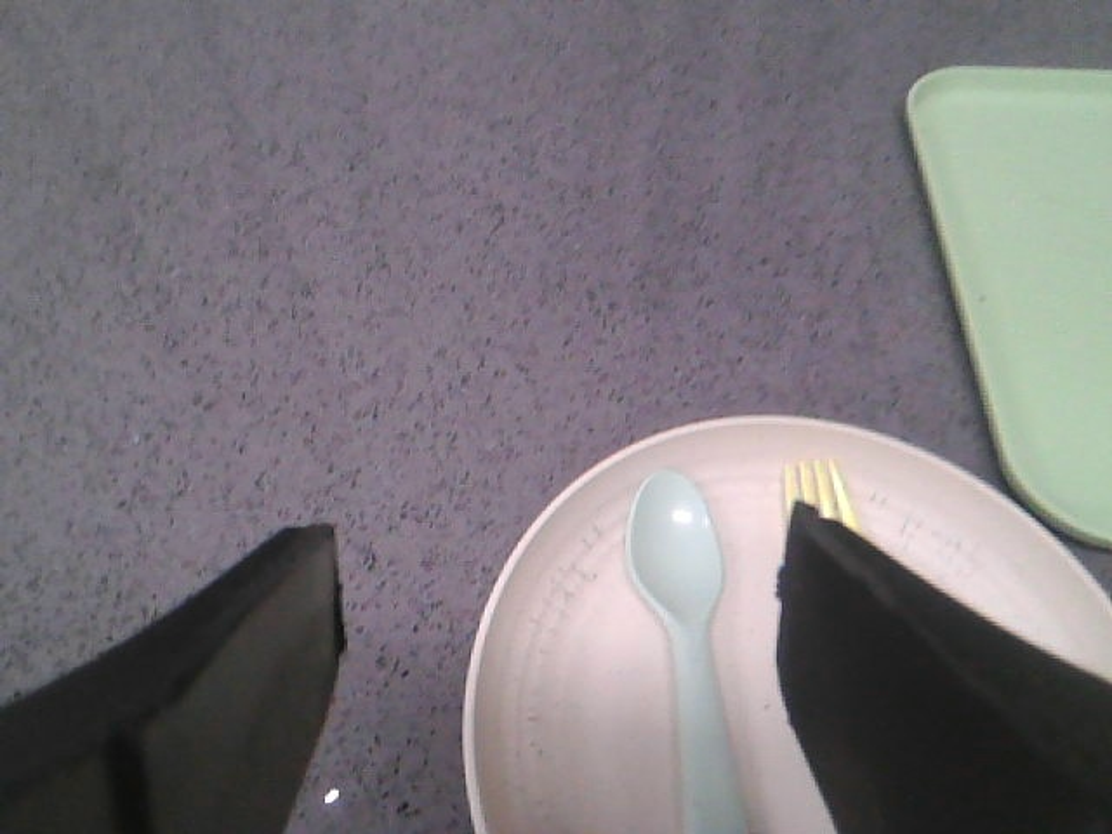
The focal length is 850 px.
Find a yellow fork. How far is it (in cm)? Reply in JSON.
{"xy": [822, 489], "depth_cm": 30.4}
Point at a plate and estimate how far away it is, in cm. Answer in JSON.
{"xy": [591, 694], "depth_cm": 27.4}
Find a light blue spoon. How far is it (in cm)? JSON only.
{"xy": [687, 591], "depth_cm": 28.6}
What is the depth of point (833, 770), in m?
0.099
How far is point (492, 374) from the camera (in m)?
0.346
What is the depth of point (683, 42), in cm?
47.3
